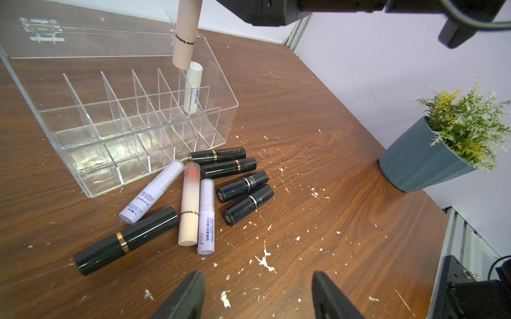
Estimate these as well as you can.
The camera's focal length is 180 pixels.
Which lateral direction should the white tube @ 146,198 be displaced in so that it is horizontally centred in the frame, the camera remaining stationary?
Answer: Right
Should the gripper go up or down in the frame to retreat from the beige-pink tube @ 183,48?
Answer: Down
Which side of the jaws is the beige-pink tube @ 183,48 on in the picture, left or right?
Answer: Left
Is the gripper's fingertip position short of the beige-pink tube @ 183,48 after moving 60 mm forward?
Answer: Yes
